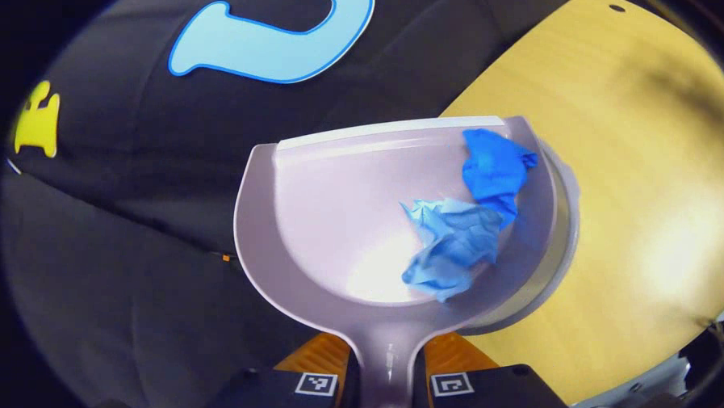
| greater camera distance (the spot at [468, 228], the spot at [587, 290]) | spot at [587, 290] |
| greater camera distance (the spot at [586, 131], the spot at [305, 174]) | spot at [586, 131] |
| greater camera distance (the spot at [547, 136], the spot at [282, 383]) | spot at [547, 136] |
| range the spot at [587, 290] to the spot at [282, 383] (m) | 0.346 |
